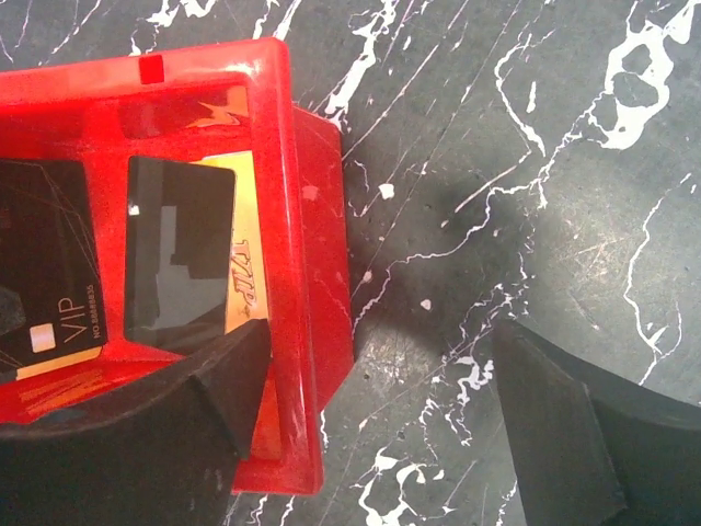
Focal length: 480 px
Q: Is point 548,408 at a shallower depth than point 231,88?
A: Yes.
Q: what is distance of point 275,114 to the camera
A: Roughly 11.3 cm.
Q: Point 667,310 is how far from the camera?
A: Roughly 16.9 cm.
